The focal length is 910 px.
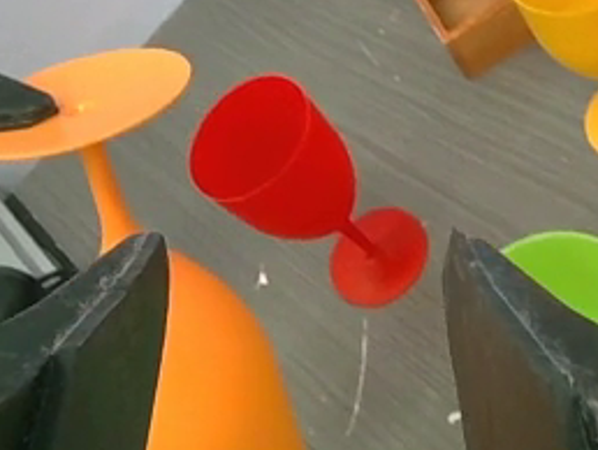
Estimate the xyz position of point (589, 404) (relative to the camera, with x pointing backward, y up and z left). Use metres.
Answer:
(-0.078, -0.015, -0.025)

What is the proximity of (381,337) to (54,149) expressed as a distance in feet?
1.251

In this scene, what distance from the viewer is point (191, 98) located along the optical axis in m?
0.826

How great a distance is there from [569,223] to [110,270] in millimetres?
495

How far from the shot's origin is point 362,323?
62.3 cm

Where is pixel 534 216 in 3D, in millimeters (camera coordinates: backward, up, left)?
(-593, 6, -154)

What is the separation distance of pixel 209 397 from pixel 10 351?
8.65 inches

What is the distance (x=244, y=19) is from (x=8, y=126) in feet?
1.924

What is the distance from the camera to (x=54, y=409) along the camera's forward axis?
8.8 cm

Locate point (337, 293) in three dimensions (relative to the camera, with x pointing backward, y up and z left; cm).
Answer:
(-64.4, -4.7, -2.7)

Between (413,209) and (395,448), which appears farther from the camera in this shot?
(413,209)

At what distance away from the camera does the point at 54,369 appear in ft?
0.296

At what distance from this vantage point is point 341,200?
0.542 metres

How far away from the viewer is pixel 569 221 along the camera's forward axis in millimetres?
580

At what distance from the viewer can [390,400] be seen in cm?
58.6

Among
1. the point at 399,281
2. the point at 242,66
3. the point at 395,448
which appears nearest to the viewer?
the point at 395,448

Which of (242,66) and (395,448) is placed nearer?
(395,448)

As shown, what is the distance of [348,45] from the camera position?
753mm

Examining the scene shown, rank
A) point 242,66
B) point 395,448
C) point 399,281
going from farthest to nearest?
point 242,66, point 399,281, point 395,448

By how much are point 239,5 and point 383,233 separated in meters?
0.321

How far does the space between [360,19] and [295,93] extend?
25.8 cm

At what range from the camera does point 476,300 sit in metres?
0.117
